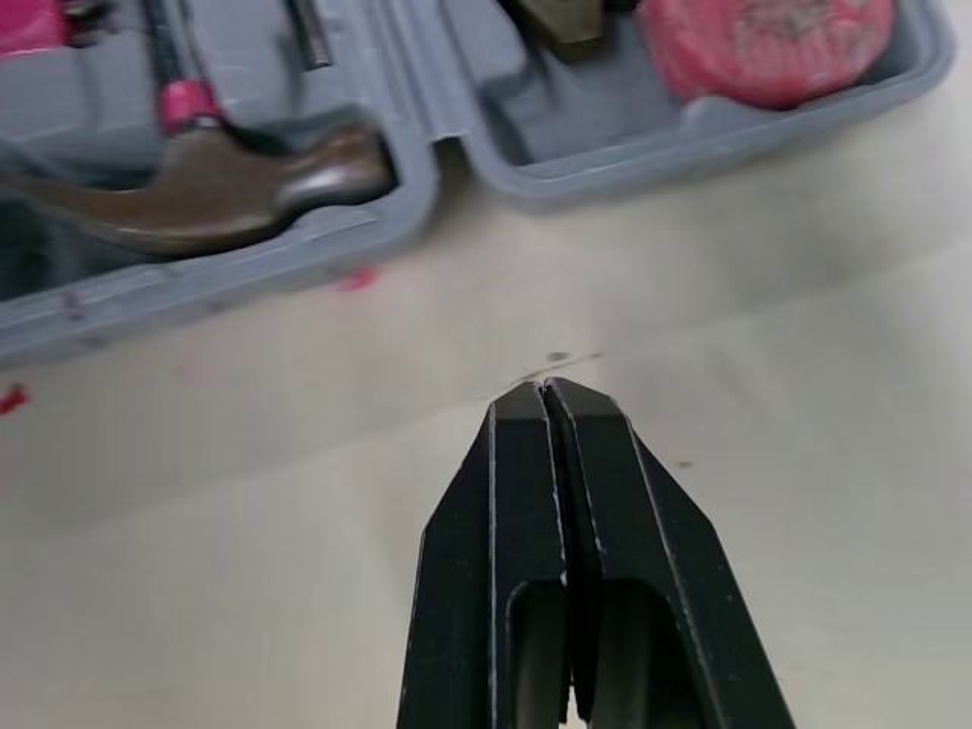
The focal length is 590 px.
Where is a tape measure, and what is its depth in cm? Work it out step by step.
Pixel: (769, 38)
Edge pixels: (652, 54), (880, 54)
Apparent size = 880 - 652 = 228 px
Real size ≈ 5.3 cm
Depth = focal length × real size / apparent size = 590 × 5.3 / 228 = 13.7 cm
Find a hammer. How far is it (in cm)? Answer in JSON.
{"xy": [228, 173], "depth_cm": 12.5}
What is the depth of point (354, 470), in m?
0.132
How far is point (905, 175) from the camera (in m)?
0.151
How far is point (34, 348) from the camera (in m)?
0.119
